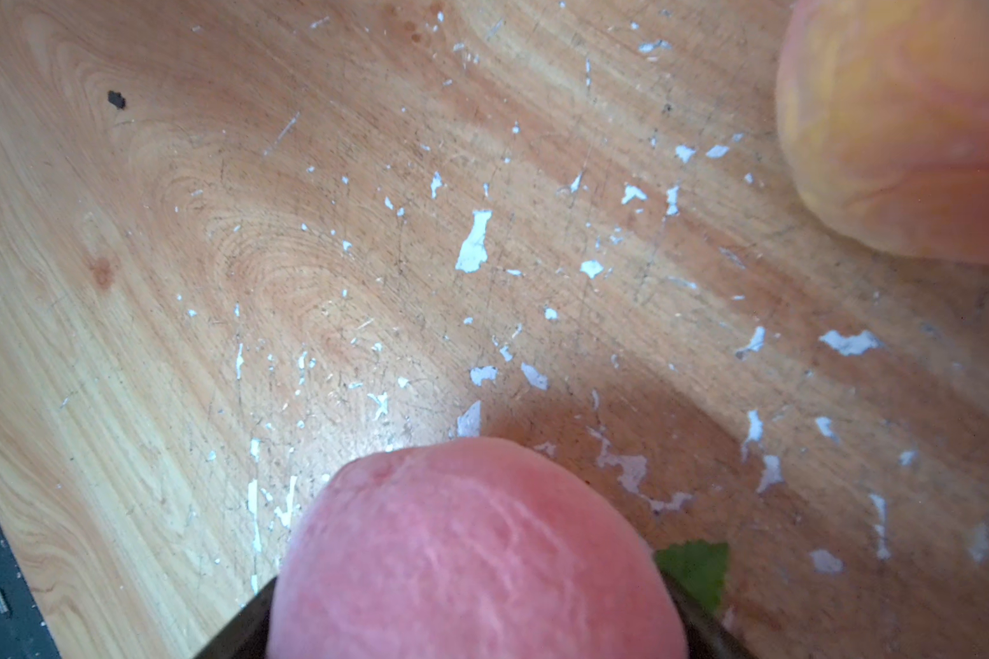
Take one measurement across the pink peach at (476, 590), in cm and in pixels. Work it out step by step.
Physical span ≈ 6.6 cm
Endpoints: (275, 590), (667, 590)
Span in the image = 667 − 275 = 392 px
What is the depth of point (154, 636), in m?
0.162
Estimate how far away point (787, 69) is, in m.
0.087
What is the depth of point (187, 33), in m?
0.189
